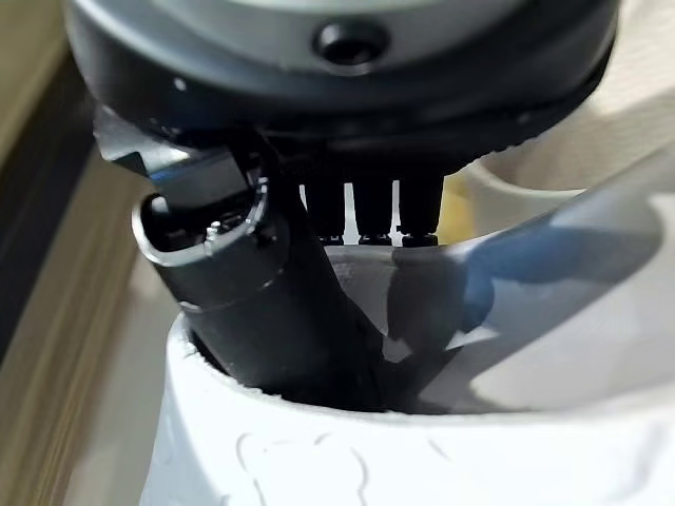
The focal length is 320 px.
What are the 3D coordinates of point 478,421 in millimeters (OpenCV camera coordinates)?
(25, 28, 56)

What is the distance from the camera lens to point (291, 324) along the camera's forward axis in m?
0.066

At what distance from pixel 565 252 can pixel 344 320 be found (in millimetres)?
92

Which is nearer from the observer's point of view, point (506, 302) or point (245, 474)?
point (245, 474)

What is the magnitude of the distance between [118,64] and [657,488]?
10.7 centimetres

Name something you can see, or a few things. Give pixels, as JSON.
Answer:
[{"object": "white slipper", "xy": [348, 464]}]

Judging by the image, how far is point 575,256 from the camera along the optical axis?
4.53 inches

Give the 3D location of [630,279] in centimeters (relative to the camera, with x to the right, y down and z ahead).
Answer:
(10.2, 0.6, 11.0)

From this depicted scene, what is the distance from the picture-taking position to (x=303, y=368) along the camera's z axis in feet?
0.237

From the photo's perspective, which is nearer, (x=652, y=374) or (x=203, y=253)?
(x=203, y=253)

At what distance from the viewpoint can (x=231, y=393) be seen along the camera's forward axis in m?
0.072

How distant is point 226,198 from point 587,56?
0.062 metres

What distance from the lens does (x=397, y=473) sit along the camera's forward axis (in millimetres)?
56

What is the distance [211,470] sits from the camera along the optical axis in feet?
0.236

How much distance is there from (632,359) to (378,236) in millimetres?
89

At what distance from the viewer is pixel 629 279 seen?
110 mm

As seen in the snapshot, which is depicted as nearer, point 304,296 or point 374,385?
point 304,296

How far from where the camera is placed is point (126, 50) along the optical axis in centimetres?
4.4
